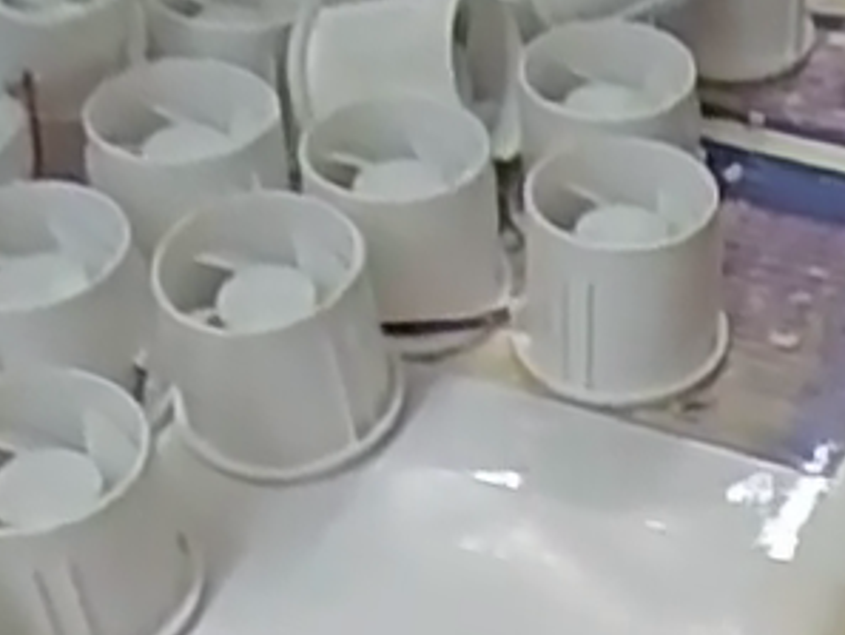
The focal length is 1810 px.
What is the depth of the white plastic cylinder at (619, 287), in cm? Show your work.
Endpoints: (619, 135), (619, 408)
True size ~ 7.3 cm
Apparent size = 408 - 135 = 273 px
Distance = focal length * true size / apparent size = 1810 * 7.3 / 273 = 48.4 cm
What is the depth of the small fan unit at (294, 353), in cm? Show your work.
Endpoints: (277, 191), (277, 482)
True size ~ 7.4 cm
Apparent size = 482 - 191 = 291 px
Distance = focal length * true size / apparent size = 1810 * 7.4 / 291 = 46.0 cm
